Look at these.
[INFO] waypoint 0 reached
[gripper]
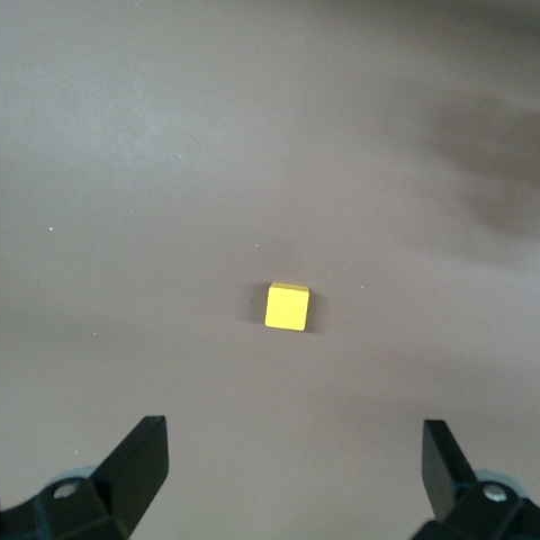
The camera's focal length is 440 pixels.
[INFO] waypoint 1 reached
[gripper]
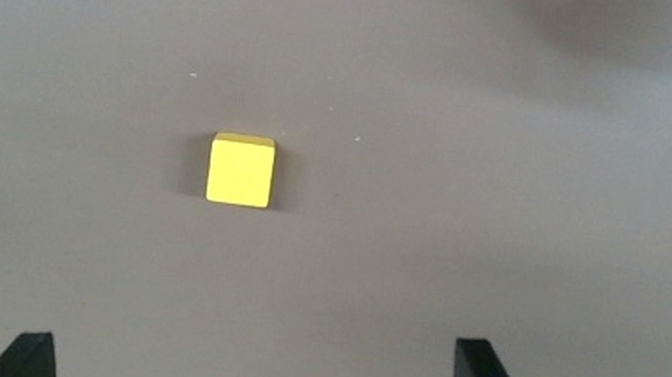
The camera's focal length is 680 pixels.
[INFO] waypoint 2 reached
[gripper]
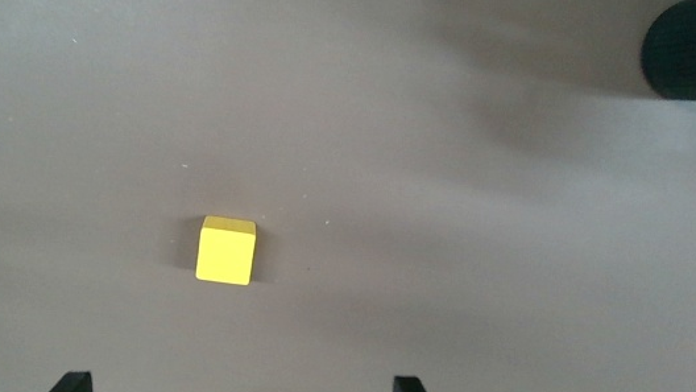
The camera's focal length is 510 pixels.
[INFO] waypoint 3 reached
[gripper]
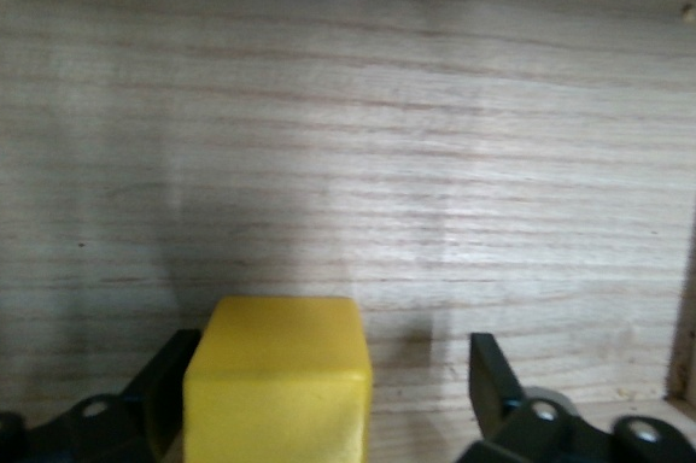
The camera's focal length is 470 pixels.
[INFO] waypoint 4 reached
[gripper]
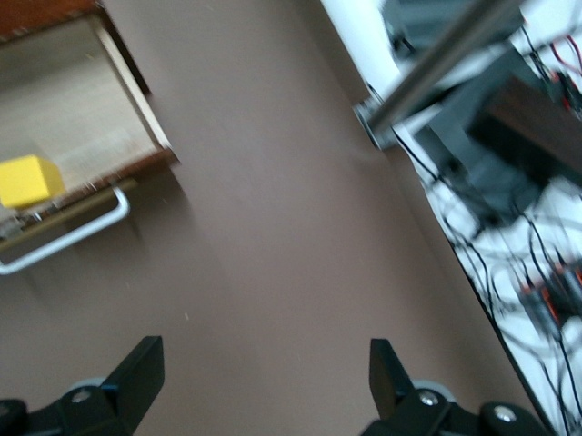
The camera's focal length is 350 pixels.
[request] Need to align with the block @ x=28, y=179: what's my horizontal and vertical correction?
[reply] 26.5 cm to the left and 7.8 cm up.
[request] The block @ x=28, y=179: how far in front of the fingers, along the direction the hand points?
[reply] 21.4 cm.
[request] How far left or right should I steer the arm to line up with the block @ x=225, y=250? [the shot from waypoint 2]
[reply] 3.7 cm to the left.
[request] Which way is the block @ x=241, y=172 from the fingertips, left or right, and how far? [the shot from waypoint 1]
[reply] 3.7 cm to the left.
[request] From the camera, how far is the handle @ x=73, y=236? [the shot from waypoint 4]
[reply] 42.4 cm.
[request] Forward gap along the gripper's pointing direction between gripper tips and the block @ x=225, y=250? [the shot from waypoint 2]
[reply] 30.0 cm.
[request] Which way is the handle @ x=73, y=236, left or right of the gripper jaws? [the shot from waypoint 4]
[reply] Left.
